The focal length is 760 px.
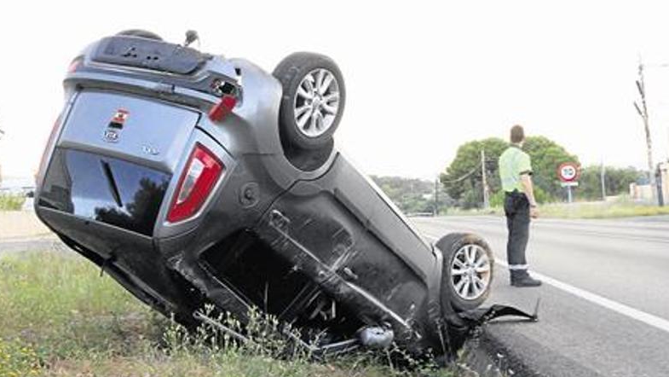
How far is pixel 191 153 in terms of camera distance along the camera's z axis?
11.4 feet

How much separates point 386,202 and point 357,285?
1.85 feet

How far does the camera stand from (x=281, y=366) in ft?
11.9

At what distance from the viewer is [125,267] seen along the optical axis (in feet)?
13.2

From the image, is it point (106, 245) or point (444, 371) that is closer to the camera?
point (106, 245)

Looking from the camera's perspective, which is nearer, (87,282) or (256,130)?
(256,130)

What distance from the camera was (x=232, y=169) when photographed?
3550 millimetres

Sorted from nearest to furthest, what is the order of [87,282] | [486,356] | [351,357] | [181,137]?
[181,137], [351,357], [486,356], [87,282]

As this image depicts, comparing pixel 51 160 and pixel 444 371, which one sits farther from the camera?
pixel 444 371

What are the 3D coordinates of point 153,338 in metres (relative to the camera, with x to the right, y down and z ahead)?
(-1.21, 1.00, 5.09)

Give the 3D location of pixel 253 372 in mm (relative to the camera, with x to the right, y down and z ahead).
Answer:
(-365, 827, 3430)

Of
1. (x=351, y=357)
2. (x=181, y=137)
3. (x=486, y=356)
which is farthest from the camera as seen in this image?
(x=486, y=356)

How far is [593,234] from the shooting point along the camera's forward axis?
1806cm

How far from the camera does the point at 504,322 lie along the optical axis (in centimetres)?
585

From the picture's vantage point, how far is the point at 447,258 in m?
5.03

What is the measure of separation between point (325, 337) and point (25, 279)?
5.45 m

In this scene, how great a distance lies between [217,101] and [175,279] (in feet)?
3.02

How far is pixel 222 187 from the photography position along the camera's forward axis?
3.54 metres

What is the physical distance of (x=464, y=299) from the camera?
16.8ft

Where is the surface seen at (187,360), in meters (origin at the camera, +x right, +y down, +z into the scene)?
(-0.71, 0.82, 3.65)

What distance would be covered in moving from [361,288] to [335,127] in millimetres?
935

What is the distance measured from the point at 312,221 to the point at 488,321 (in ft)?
6.92

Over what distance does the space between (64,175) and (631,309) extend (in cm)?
476
